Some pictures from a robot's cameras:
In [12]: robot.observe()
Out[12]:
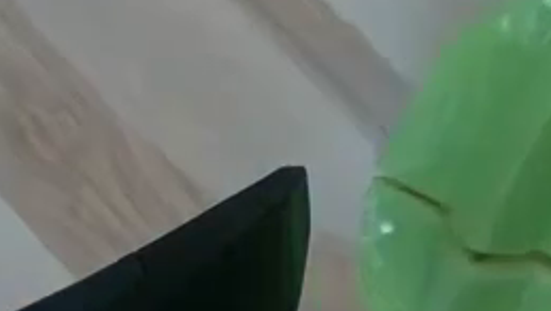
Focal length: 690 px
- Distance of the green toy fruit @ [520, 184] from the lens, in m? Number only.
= 0.106
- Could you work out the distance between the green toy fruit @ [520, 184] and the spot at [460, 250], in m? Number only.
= 0.015
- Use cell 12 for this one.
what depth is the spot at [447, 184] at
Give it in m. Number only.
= 0.113
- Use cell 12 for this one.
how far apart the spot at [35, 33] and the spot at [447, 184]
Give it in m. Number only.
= 0.128
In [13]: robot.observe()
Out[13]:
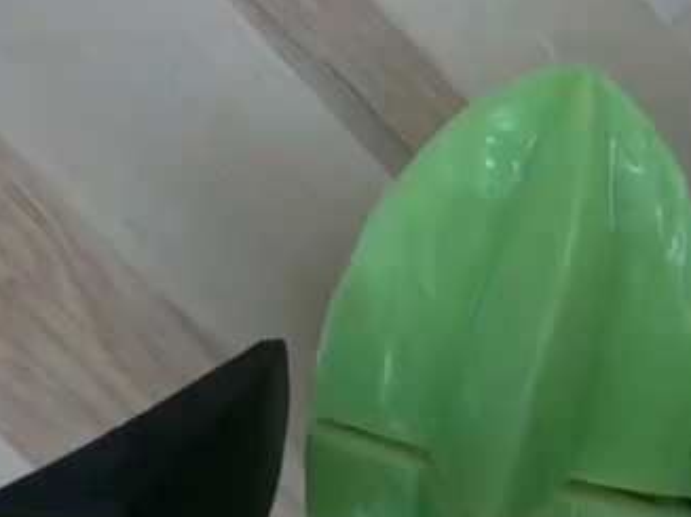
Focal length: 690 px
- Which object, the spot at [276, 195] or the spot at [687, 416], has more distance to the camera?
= spot at [276, 195]
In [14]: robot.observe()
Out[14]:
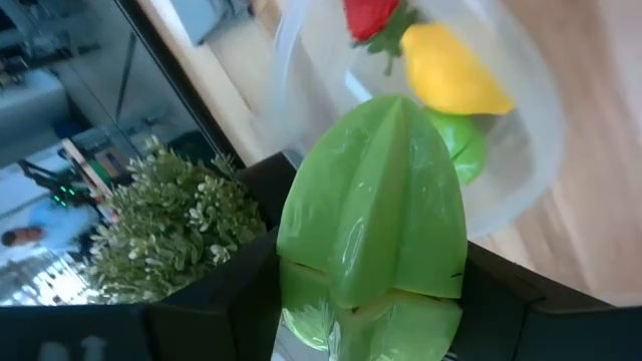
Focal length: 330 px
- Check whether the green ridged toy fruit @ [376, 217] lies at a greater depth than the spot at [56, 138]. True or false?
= False.
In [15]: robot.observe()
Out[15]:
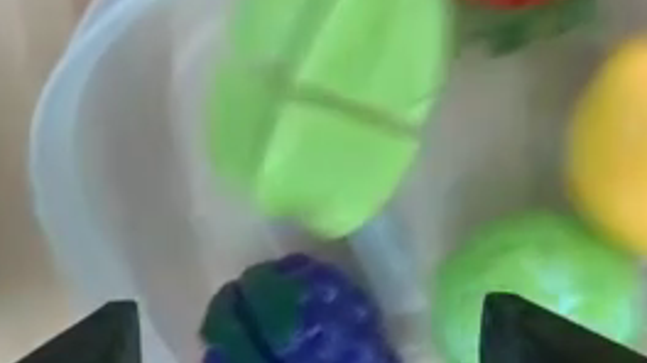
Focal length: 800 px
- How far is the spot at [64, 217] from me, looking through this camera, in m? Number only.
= 0.247
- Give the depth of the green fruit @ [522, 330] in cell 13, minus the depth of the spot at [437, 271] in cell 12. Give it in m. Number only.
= -0.040
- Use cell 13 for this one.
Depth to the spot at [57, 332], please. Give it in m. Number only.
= 0.122
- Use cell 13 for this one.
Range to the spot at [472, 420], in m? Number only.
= 0.079
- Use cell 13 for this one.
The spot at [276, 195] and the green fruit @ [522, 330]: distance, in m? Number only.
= 0.047
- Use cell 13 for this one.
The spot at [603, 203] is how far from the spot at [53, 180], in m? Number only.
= 0.085
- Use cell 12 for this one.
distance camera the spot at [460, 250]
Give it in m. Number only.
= 0.113
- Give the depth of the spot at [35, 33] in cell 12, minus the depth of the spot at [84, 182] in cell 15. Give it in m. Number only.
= -0.045
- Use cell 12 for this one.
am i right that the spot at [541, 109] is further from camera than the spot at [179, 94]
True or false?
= False.
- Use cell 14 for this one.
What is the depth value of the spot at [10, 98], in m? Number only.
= 2.884
